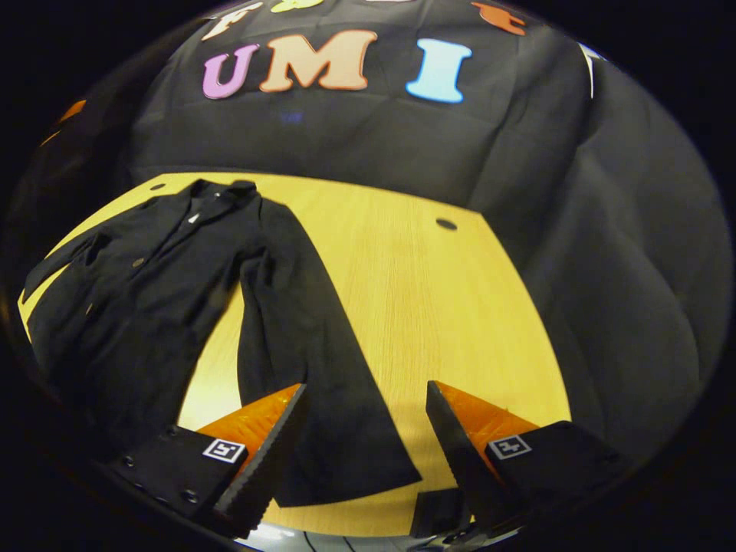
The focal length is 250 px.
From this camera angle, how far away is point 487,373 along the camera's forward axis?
0.854 feet

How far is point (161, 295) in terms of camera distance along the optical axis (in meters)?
0.258

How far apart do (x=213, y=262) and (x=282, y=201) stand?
0.944 ft

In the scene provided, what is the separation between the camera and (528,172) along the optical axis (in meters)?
0.613

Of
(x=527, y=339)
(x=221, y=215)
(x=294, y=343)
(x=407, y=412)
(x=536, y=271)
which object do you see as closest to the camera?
(x=407, y=412)

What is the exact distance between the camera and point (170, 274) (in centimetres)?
29.5

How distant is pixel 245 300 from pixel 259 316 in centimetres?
3.6

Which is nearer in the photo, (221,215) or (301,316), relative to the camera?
(301,316)

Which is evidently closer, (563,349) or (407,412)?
(407,412)

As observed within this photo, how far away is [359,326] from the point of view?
290 mm

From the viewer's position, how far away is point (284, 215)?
466 millimetres

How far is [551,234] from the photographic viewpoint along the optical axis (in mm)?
704

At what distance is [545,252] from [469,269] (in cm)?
56.0

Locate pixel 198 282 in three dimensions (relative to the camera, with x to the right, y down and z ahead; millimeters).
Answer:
(-233, 4, 294)

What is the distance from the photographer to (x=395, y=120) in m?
0.630

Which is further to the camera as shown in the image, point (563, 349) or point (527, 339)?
point (563, 349)

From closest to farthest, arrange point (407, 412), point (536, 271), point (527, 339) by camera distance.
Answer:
point (407, 412), point (527, 339), point (536, 271)

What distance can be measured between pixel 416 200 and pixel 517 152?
381mm

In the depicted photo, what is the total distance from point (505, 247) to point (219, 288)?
856mm

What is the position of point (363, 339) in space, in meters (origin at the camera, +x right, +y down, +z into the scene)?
(-0.005, 0.080, 0.275)

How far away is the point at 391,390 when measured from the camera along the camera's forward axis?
228mm

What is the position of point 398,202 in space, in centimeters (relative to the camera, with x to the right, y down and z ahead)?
(7.9, -21.9, 63.4)
